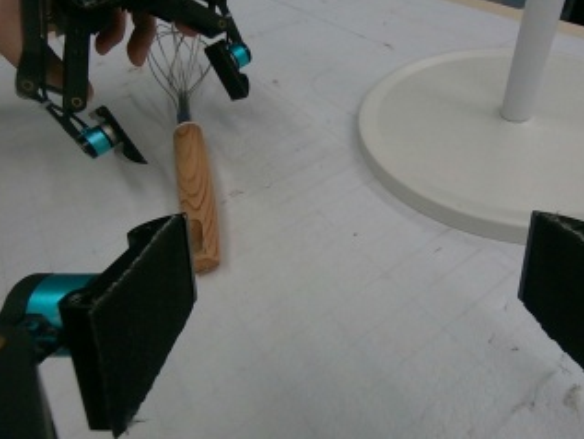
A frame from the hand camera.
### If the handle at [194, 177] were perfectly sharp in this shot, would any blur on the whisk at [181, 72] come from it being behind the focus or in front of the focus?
behind the focus

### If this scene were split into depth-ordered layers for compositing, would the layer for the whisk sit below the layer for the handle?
yes

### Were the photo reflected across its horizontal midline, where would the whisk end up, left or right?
left

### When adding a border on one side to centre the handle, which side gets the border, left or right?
left

